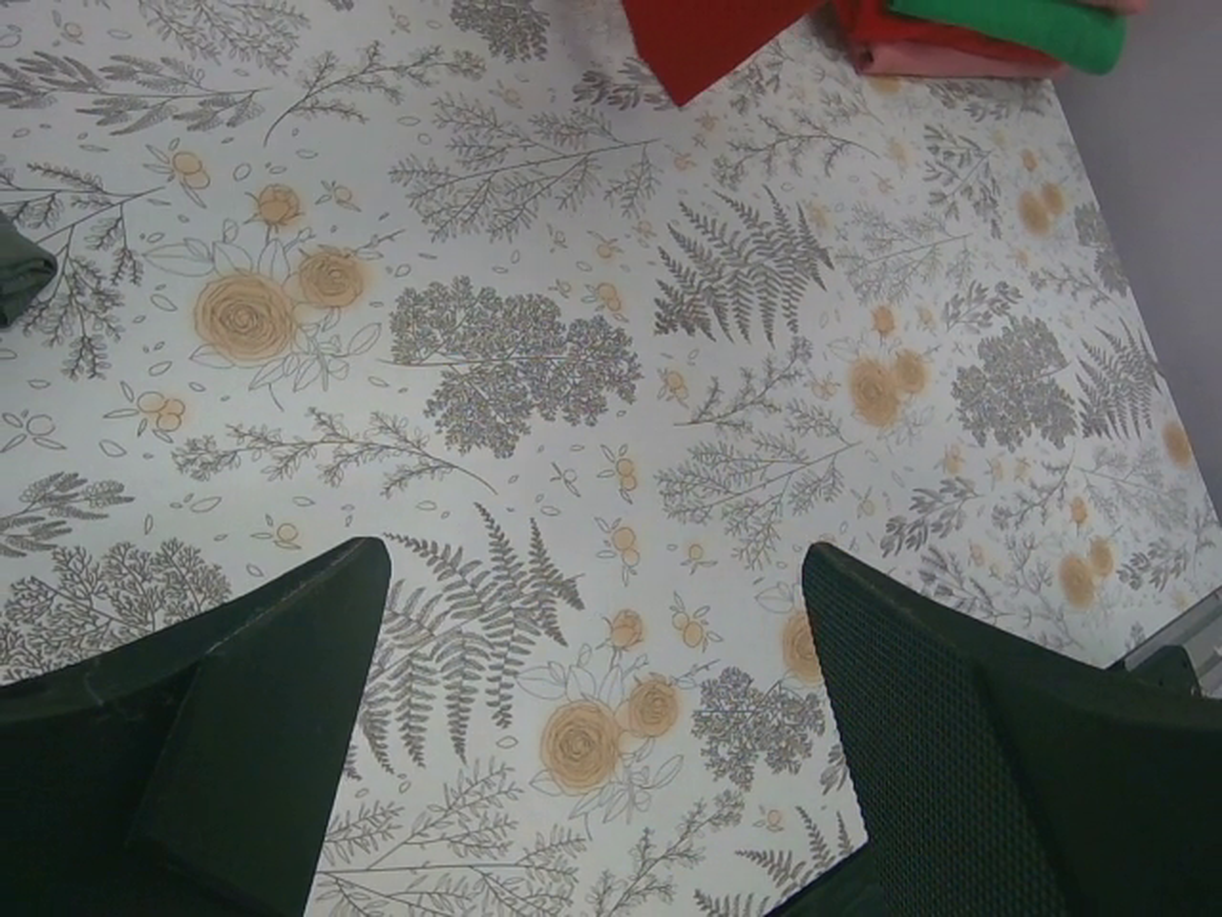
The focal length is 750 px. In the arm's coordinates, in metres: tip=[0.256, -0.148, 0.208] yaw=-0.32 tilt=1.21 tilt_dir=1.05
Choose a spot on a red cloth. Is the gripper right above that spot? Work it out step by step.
Red cloth: pixel (694, 39)
Where the gripper would land: (375, 621)
Offset right in the image ~ 0.113 m
Offset up in the image ~ 0.285 m
Image right, in the arm's axes = (cos(yaw), sin(yaw)) = (cos(-0.32), sin(-0.32)) = (0.949, -0.315)
Image up, in the arm's axes = (-sin(yaw), cos(yaw)) = (0.315, 0.949)
Move = offset right * image right + offset up * image up = 0.113 * (0.949, -0.315) + 0.285 * (0.315, 0.949) = (0.197, 0.235) m
Target = tip + move = (0.256, -0.148) + (0.197, 0.235) = (0.453, 0.087) m
Length of the move = sqrt(0.197**2 + 0.235**2) = 0.307 m
Lined up (within 0.02 m)? 0.307 >= 0.02, so no
